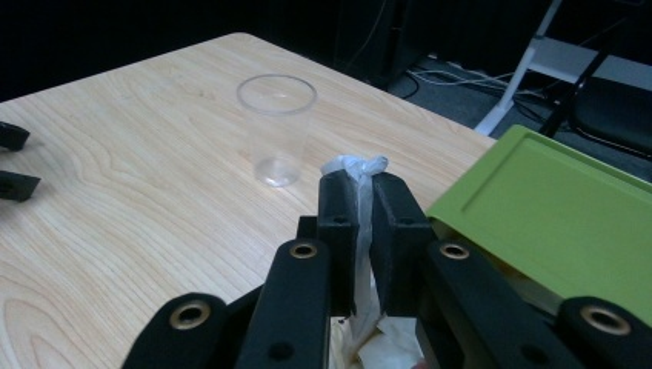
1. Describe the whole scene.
A black gripper holds a thin, whitish, crumpled strip above a light wood-grain table. A clear cup stands on the table, a green flat-topped object sits to the right, and part of another black device shows at the left edge. The background is dark, with some cables on the floor and part of a piece of furniture with a pale frame.
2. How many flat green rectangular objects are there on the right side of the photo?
There is one flat green rectangular object.
3. Can you tell if the green box lid at pixel (554, 208) is more than 41 cm away from the camera? (Y/N)
N
4. Is the spot at pixel (169, 288) less than 30 cm from the camera? (Y/N)
Y
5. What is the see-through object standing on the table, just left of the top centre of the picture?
A clear plastic cup
6. Are the camera and the spot at pixel (466, 31) less than 110 cm apart? (Y/N)
N
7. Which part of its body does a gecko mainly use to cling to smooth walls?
A gecko clings to smooth walls mainly with its toe pads.
